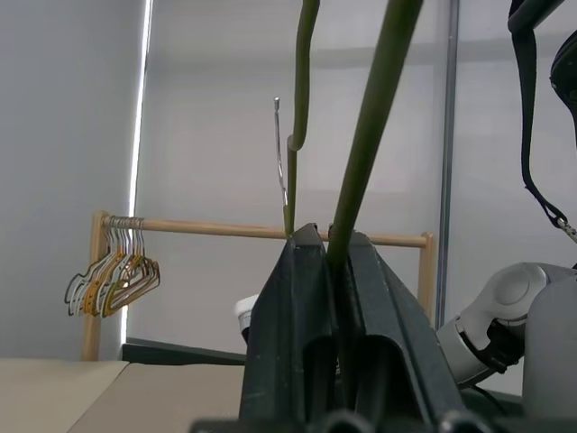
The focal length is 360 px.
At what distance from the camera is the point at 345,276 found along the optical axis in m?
0.071

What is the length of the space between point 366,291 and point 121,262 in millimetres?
804

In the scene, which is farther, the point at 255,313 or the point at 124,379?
the point at 124,379

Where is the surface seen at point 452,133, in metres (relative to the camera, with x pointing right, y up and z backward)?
(0.590, 0.300, -1.257)

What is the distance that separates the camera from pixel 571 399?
0.247 m

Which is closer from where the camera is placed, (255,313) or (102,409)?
(255,313)

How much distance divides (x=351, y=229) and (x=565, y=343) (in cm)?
29.2

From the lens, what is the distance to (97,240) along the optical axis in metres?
0.785

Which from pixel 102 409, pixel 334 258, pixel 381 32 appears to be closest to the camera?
pixel 381 32

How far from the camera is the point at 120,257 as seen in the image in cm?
78.4

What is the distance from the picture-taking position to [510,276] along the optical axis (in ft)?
1.087

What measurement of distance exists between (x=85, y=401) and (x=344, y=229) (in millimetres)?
716

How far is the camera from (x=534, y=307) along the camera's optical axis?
0.288 m

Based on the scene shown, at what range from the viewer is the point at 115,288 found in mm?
731

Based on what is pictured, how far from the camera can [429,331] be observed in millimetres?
64

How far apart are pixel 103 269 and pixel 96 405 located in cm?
26.5

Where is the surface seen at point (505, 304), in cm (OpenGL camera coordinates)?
(20.1, -8.0, -32.3)

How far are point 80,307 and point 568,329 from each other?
737mm

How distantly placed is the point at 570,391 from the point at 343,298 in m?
0.285

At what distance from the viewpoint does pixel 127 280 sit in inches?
30.23

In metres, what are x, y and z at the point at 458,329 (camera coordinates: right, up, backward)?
(0.175, -0.114, -0.358)

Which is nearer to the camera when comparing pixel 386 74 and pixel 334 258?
pixel 386 74

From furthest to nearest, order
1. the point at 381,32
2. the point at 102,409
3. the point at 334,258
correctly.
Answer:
the point at 102,409, the point at 334,258, the point at 381,32
